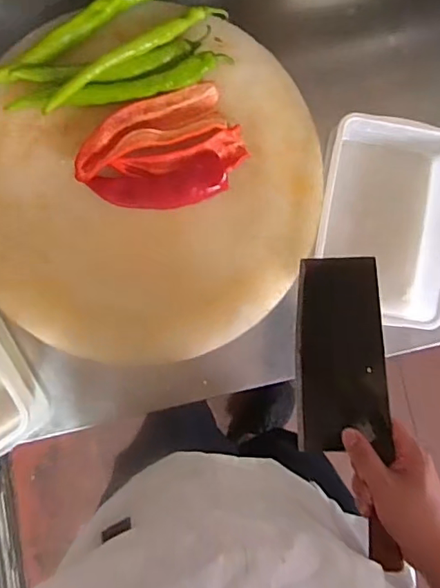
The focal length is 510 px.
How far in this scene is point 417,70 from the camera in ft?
2.809

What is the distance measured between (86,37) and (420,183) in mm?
501

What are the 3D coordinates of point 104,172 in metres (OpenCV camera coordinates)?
(-0.148, -0.156, 0.636)

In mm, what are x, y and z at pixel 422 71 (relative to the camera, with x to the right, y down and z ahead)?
(356, -391, 857)

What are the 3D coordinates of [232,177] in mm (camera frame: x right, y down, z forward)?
(16, -152, 648)

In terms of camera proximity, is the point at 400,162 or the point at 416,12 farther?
the point at 416,12

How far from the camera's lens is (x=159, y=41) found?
1.993 ft

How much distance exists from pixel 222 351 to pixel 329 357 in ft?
0.716

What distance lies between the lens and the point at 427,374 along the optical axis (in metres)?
1.773

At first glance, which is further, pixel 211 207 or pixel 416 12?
pixel 416 12

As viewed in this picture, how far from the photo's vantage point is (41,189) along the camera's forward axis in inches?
25.30

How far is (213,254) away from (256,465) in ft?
0.873

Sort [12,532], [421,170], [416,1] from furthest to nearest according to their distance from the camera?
[12,532] > [416,1] > [421,170]

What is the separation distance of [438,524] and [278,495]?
157 mm

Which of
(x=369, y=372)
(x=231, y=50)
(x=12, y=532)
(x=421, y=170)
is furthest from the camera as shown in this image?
(x=12, y=532)

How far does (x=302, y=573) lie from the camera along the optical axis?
1.287 ft

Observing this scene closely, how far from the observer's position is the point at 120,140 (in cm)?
62.7

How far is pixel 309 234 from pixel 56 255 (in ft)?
1.089

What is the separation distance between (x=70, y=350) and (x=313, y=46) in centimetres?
57.8

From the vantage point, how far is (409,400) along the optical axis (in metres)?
1.798

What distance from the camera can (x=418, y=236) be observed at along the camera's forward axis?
2.400 feet

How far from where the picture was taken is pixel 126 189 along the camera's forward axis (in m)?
0.650
